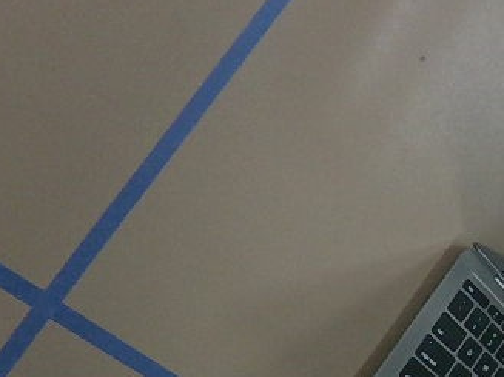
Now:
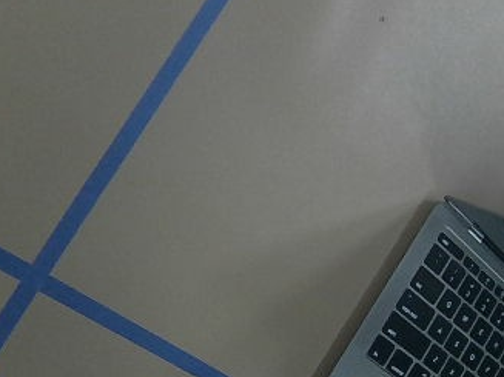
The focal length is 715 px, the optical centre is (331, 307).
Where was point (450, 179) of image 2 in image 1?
[480, 224]
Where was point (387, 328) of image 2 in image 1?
[404, 374]
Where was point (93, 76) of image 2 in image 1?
[122, 102]
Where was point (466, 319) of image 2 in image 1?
[486, 368]
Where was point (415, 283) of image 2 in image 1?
[436, 330]
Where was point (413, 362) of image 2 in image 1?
out of view
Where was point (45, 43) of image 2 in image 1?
[76, 67]
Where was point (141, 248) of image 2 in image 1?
[158, 280]
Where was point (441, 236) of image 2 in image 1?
[467, 282]
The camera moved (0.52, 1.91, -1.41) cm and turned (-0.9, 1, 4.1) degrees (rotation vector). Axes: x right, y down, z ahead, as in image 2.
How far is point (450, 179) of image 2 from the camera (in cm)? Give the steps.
Match in image 1: (480, 224)
Lens distortion: small
Corrected for the turn = (480, 224) rotated by (0.9, -1, -4.1) degrees = (461, 203)
Parallax in y = 203 - 179 = 24 px
Pixels from centre = 203 - 307 = -104 px
Depth = (focal length * move down - pixels from centre * move ahead) / parallax = (715 * 1.91 - (-104) * (-1.41)) / 24 = (1365.65 - 146.64) / 24 = 1219.01 / 24 = 50.8 cm
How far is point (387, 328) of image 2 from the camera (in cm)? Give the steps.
Match in image 1: (404, 374)
Lens distortion: small
Corrected for the turn = (404, 374) rotated by (0.9, -1, -4.1) degrees = (396, 358)
Parallax in y = 358 - 328 = 30 px
Pixels from centre = 358 - 307 = 51 px
Depth = (focal length * move down - pixels from centre * move ahead) / parallax = (715 * 1.91 - 51 * (-1.41)) / 30 = (1365.65 - (-71.91)) / 30 = 1437.56 / 30 = 47.9 cm
